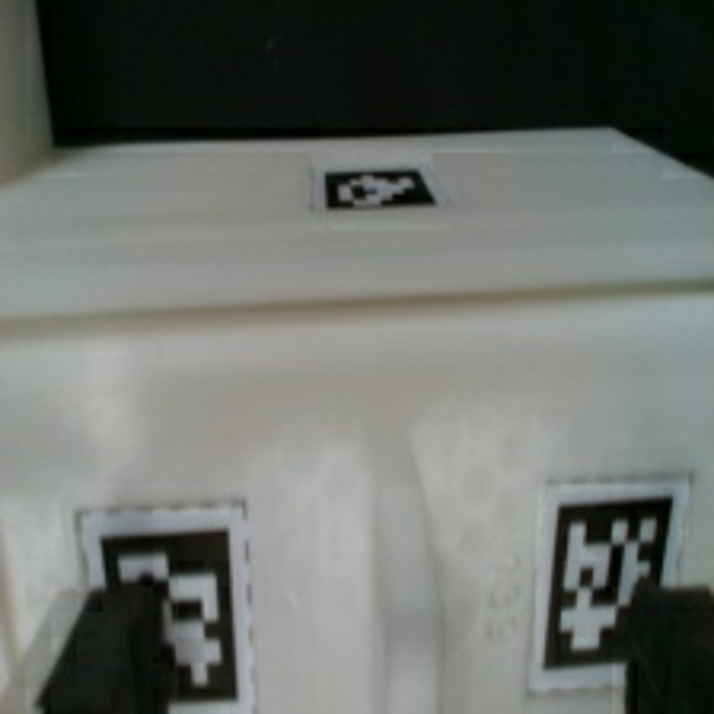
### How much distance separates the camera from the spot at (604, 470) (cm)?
8.2

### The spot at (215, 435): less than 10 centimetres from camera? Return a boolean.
True

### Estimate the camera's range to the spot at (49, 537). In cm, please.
7.5

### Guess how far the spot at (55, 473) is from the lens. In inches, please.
3.0

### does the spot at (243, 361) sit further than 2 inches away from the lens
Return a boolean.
True

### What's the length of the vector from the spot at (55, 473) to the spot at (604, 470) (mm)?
85

